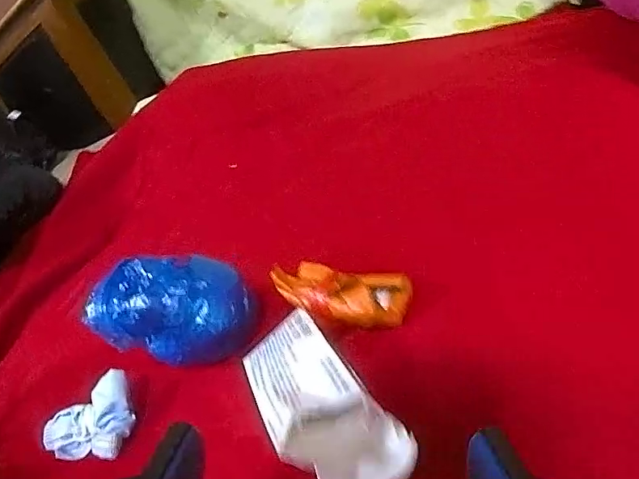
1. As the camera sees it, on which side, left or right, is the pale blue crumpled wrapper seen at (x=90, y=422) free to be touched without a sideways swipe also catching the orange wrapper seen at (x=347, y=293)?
Left.
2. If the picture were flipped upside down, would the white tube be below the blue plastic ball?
No.
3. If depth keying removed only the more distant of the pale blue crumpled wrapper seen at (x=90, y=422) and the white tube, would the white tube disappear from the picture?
No.
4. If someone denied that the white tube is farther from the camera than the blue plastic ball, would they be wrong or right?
Right.
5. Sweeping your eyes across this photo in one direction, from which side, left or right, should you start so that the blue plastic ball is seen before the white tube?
Left.
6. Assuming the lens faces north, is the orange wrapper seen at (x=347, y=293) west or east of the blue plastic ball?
East.
